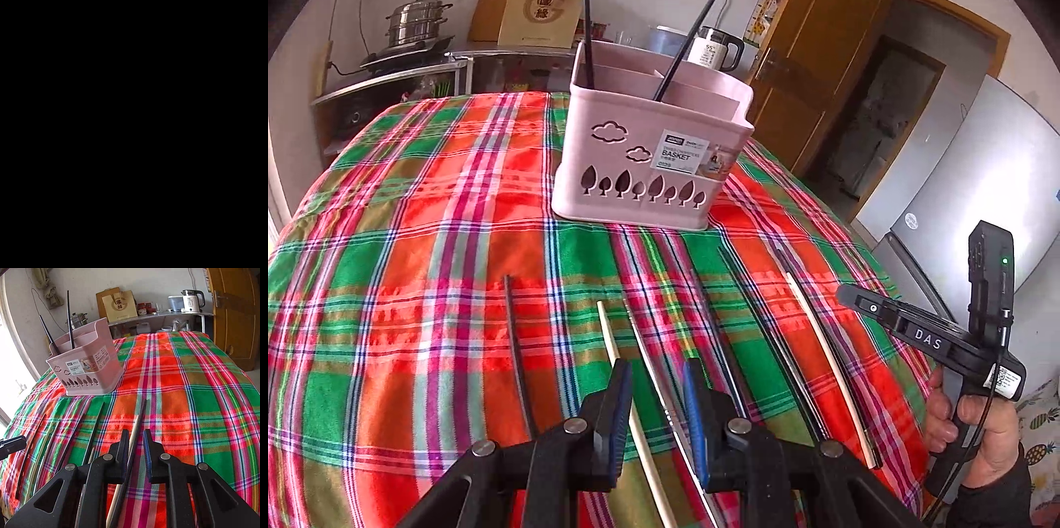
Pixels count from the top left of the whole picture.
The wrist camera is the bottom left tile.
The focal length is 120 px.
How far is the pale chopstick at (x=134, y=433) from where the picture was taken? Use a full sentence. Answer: From the viewpoint of this photo, the pale chopstick at (x=134, y=433) is 16.7 cm away.
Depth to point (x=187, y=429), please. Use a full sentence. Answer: Point (x=187, y=429) appears at a camera distance of 14.8 cm.
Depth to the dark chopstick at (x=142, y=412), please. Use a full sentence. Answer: From the lens, the dark chopstick at (x=142, y=412) is about 19.0 cm away.
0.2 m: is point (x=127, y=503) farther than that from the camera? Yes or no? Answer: No
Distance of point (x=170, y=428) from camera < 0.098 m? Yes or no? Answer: No
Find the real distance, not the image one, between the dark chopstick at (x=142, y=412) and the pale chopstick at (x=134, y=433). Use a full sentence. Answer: As the crow flies, the dark chopstick at (x=142, y=412) to the pale chopstick at (x=134, y=433) is 3.8 cm.
